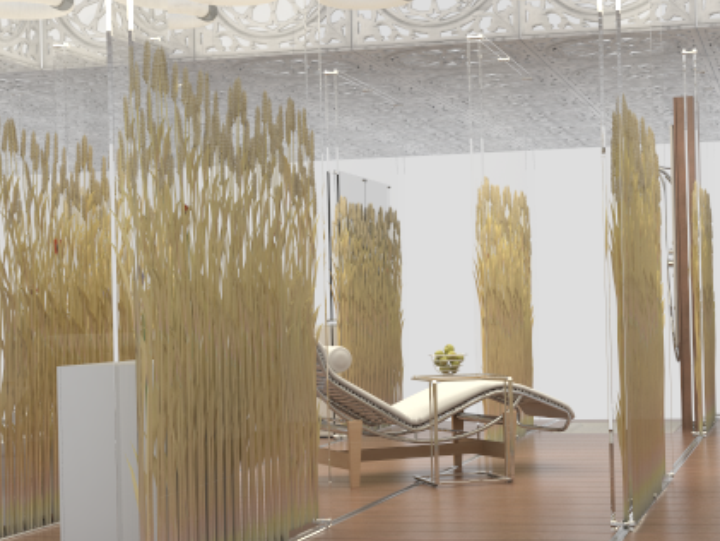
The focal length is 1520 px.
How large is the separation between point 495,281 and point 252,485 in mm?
4459

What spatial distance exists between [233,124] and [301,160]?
28.9 inches

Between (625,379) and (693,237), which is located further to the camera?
(693,237)

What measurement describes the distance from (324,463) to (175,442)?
4.90 feet

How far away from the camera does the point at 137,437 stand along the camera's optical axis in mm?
4543

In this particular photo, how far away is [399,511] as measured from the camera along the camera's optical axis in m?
6.71

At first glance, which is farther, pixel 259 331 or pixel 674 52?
pixel 674 52

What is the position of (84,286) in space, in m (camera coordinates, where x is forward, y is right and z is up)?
(6.95, -1.24, -0.07)

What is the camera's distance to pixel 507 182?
1010 cm

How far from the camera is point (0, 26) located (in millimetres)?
6328

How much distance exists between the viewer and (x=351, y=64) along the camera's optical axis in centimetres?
1166

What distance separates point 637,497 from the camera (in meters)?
5.97

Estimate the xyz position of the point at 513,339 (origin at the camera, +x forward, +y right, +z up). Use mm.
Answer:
(10164, 1038, -467)

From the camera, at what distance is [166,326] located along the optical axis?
4.73 meters

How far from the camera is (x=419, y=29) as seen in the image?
10.9m

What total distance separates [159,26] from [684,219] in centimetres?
680

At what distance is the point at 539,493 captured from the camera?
717 cm

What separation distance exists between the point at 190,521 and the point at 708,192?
7031 mm

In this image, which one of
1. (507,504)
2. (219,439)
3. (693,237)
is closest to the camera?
(219,439)

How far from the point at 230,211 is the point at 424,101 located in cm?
864

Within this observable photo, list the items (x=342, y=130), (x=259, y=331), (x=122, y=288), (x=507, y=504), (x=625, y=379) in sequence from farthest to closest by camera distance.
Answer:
(x=342, y=130) → (x=507, y=504) → (x=625, y=379) → (x=259, y=331) → (x=122, y=288)

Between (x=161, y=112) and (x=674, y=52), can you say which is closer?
(x=161, y=112)

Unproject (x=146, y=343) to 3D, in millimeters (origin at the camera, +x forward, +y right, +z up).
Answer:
(4588, -637, -218)
